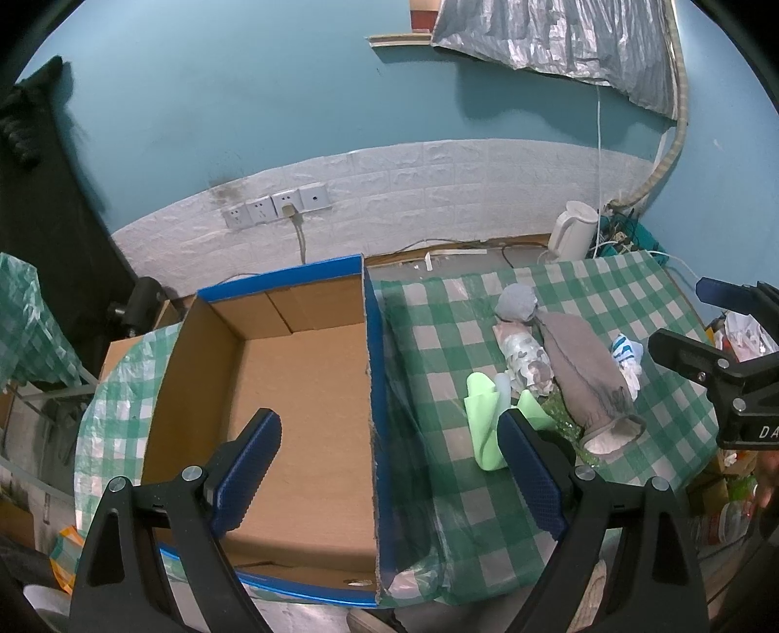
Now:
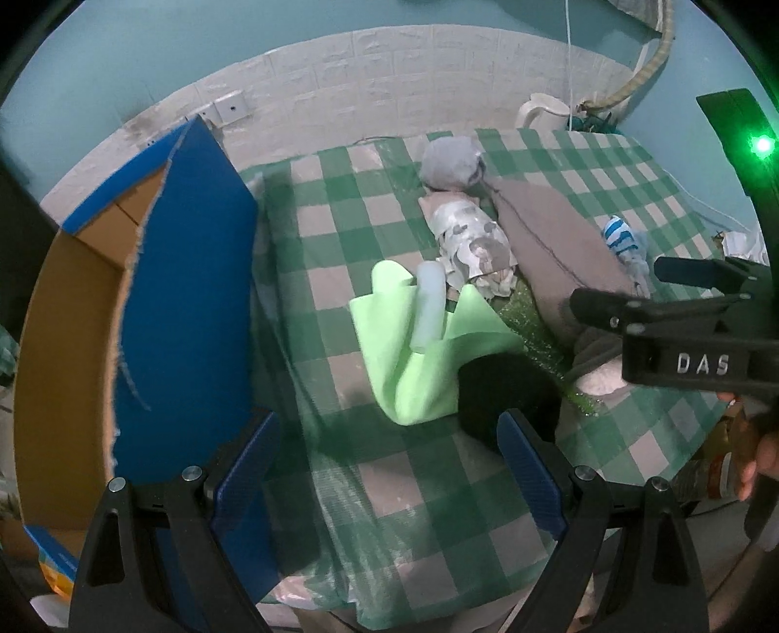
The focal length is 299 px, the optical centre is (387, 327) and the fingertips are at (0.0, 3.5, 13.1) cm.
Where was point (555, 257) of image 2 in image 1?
[577, 371]
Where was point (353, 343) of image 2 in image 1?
[458, 422]
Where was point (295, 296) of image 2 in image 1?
[420, 391]
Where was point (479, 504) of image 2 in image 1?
[528, 519]
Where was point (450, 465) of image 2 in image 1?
[512, 496]
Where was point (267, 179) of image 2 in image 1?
[386, 298]
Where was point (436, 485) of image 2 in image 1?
[504, 507]
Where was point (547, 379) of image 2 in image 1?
[568, 445]
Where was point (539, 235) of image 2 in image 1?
[568, 357]
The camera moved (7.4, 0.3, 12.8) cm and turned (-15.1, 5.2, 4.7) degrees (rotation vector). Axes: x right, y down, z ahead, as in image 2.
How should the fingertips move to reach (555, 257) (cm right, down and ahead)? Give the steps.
In image 1: (577, 371)
Lens distortion: too large to triangulate
Depth ≈ 18.7 cm
Right of the camera ≈ 12.1 cm
Down from the camera ≈ -5.0 cm
From the fingertips = (right, down, depth) - fingertips = (12.1, -5.0, 18.7) - (0.0, 3.5, 13.1) = (12.1, -8.5, 5.6) cm
Is that point where the fingertips would close? no
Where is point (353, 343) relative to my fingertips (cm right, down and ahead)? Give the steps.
In image 1: (458, 422)
Lens distortion: too large to triangulate
Depth ≈ 19.6 cm
Right of the camera = (x - centre x) * depth / focal length = (353 - 387) * 19.6 / 299 = -2.2 cm
Down from the camera = (y - centre y) * depth / focal length = (343 - 327) * 19.6 / 299 = 1.0 cm
From the fingertips = (right, down, depth) - fingertips = (-2.2, 1.0, 19.6) - (0.0, 3.5, 13.1) = (-2.2, -2.5, 6.5) cm
Is that point where the fingertips would close? no
